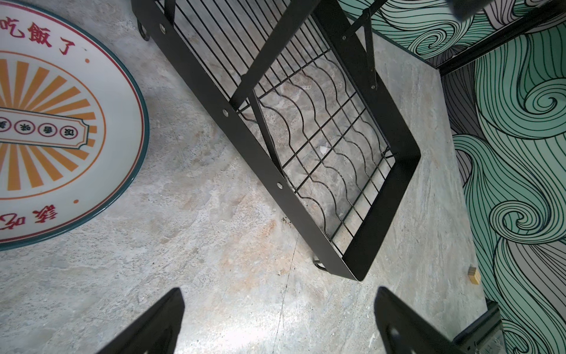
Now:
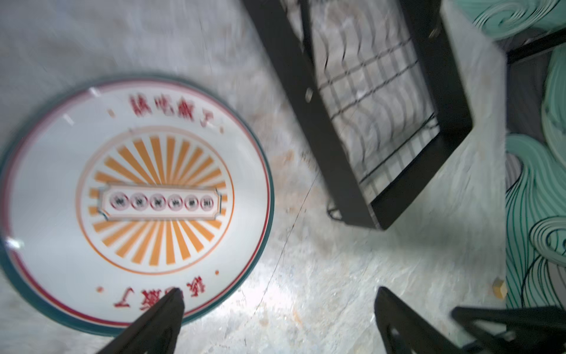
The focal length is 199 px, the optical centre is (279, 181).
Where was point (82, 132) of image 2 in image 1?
[88, 272]
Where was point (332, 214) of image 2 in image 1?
[318, 264]
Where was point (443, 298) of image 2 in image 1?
[428, 302]
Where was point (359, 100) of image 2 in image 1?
[323, 158]
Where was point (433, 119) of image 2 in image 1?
[388, 152]
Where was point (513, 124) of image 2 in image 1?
[457, 126]
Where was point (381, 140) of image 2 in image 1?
[347, 185]
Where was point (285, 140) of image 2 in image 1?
[266, 212]
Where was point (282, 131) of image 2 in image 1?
[262, 205]
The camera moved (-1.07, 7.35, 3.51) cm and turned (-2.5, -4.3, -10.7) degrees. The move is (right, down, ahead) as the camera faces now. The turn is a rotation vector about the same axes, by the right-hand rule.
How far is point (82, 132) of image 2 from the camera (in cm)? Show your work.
Same point in image 1: (88, 272)
Lens distortion: small, but non-square pixels can throw off triangulation
Depth ≈ 16.1 cm
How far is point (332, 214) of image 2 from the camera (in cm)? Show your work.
Same point in image 1: (318, 264)
Lens distortion: small, but non-square pixels can throw off triangulation
Depth ≈ 27.3 cm
